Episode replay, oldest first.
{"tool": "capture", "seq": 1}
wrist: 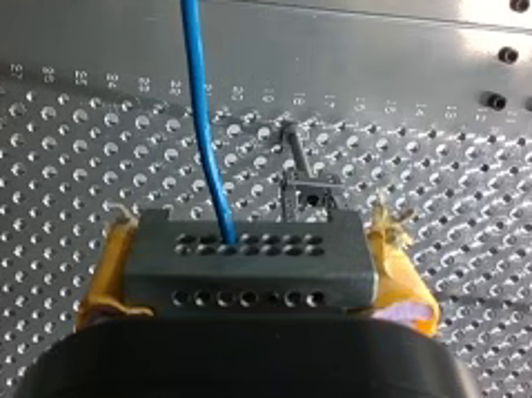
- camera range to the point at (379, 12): 41.5 cm.
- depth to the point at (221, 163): 44.6 cm.
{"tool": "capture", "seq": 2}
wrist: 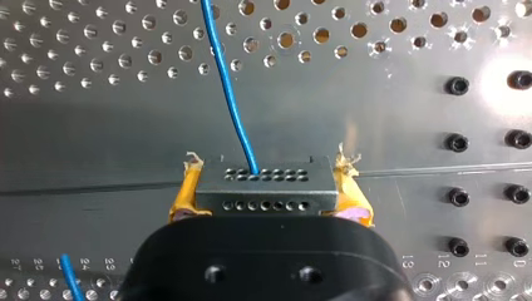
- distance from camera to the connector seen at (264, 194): 10.9 cm.
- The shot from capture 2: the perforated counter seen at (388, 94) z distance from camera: 20.9 cm.
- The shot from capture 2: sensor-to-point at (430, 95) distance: 20.5 cm.
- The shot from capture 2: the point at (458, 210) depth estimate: 21.5 cm.
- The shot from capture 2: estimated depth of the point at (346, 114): 21.6 cm.
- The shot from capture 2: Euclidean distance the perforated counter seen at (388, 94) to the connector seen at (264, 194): 13.0 cm.
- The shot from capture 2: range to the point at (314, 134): 22.1 cm.
